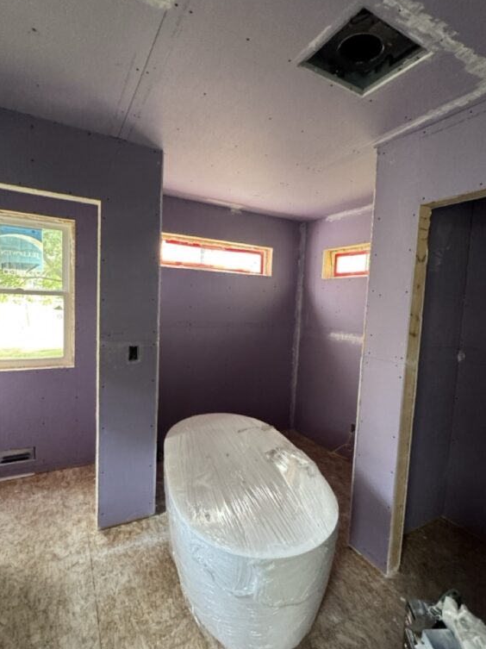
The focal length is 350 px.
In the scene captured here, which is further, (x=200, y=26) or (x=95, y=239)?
(x=95, y=239)

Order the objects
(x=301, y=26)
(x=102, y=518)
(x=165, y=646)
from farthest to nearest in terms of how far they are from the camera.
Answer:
(x=102, y=518)
(x=165, y=646)
(x=301, y=26)

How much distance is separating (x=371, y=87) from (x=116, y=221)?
1.56 metres

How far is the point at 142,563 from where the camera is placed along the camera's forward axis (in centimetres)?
201

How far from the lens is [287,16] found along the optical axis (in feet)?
3.64

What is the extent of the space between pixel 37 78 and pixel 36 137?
1.49ft

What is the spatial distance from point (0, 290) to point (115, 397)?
140 centimetres

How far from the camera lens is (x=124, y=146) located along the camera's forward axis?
2.22 meters

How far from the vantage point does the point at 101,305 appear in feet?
7.34

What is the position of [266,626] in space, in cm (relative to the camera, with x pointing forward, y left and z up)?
(132, -10, -117)

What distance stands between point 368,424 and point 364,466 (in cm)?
27

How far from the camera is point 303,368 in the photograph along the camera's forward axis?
394 centimetres

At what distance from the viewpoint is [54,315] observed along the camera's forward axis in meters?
3.08

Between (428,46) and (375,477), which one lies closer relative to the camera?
(428,46)

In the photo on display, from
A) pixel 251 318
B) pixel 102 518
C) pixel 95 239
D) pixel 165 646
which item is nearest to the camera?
pixel 165 646

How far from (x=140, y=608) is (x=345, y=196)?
3037mm

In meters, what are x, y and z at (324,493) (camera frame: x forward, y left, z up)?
(1.66, -0.41, -0.83)

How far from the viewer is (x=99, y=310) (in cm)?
224

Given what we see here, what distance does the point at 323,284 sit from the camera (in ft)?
12.1

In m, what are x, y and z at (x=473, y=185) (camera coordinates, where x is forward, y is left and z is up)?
(1.50, -1.04, 0.62)

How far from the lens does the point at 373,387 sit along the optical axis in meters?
1.97

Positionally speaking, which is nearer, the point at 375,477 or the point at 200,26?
the point at 200,26

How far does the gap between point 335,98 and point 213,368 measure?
2661 millimetres
